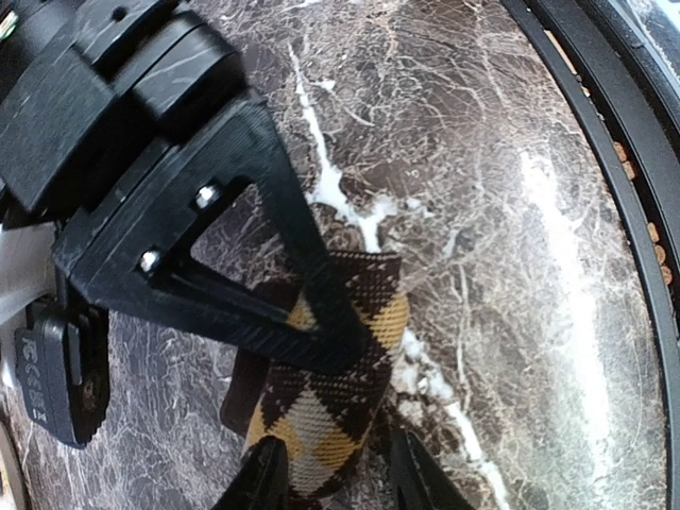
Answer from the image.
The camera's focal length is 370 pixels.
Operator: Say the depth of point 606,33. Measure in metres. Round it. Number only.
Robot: 0.12
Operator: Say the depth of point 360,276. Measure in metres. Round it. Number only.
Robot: 0.11
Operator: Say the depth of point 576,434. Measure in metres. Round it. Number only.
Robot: 0.10
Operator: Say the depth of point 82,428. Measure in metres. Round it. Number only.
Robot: 0.10
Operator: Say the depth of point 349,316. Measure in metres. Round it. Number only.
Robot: 0.10
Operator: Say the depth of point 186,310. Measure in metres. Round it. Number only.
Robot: 0.09
